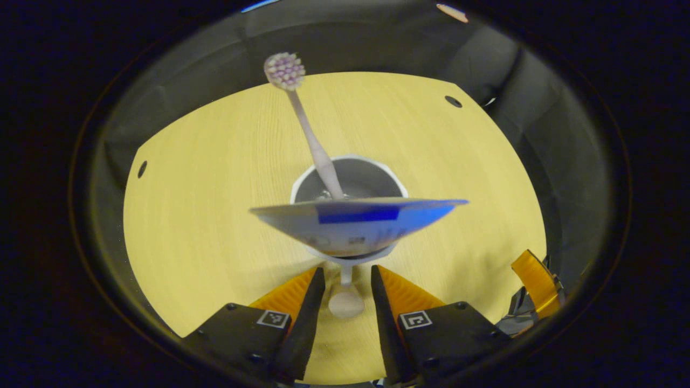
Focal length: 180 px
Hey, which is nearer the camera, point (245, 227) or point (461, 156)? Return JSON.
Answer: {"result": "point (245, 227)"}
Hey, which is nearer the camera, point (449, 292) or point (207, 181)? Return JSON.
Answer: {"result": "point (449, 292)"}
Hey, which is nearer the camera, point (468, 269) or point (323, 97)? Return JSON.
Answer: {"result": "point (468, 269)"}
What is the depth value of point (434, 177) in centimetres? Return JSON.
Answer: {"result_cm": 28.0}
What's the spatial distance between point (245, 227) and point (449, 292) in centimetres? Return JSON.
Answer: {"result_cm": 35.6}
